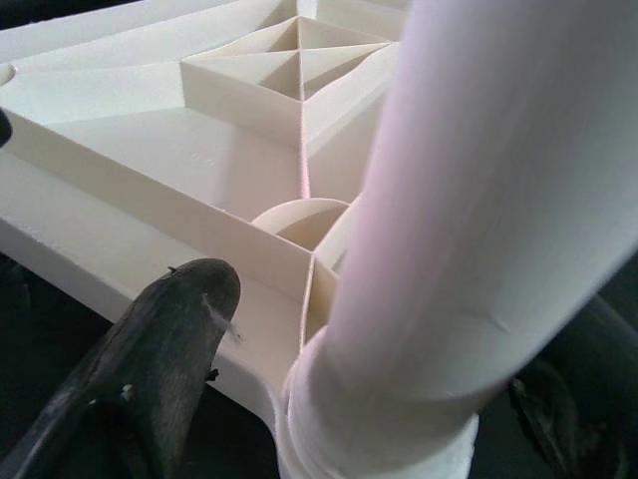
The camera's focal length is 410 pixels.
Operator: Distance of point (290, 402) relative to point (151, 372)?
[A] 68 millimeters
[B] 33 millimeters
[C] 282 millimeters
[D] 138 millimeters
Robot: B
Operator: Given 20 millimeters, is point (610, 211) nearer the camera than that?
[A] Yes
[B] No
Robot: B
Operator: the depth at point (151, 372)?
[A] 33 millimeters
[B] 61 millimeters
[C] 18 millimeters
Robot: B
Operator: Who is nearer to the camera, point (425, 444) or point (10, 224)?
[A] point (425, 444)
[B] point (10, 224)
Robot: A
Operator: What's the range from the camera to point (290, 402)?
[A] 183 millimeters
[B] 83 millimeters
Robot: B
